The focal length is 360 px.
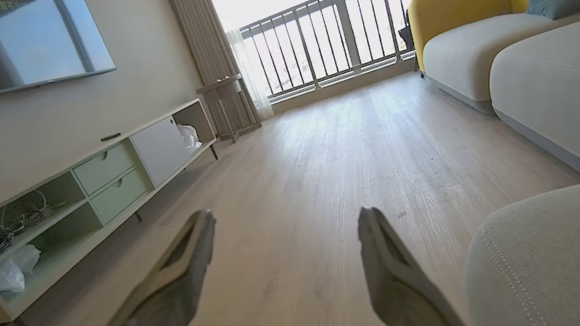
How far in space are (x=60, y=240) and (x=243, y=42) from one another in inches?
98.17

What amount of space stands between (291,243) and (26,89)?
1.469 meters

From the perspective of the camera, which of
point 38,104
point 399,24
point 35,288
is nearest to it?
point 35,288

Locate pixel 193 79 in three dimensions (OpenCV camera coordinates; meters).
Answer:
(-0.909, -0.785, 3.365)

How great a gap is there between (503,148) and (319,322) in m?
0.959

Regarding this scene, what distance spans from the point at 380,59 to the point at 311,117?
1.028m

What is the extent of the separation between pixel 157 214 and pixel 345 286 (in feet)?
4.595

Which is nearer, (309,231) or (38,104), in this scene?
(309,231)

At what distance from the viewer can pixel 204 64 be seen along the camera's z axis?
3.462 metres

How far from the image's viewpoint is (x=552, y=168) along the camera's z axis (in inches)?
43.97

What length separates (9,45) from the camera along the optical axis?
1.612 metres

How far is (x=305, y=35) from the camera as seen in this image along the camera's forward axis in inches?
135.48

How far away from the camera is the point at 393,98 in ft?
8.364

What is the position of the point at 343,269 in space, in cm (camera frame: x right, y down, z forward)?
(15.0, 30.0, 101.9)

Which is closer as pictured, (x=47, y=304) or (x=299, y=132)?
(x=47, y=304)

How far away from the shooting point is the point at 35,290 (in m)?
1.202

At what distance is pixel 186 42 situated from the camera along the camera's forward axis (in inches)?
135.41

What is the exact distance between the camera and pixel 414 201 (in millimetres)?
1215

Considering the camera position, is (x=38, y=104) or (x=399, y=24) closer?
(x=38, y=104)

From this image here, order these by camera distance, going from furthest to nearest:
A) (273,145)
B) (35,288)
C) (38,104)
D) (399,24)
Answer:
(399,24)
(273,145)
(38,104)
(35,288)

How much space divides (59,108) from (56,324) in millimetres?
1122

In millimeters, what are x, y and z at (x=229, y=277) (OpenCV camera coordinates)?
(-200, 378, 1189)

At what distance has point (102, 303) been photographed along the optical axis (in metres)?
1.315
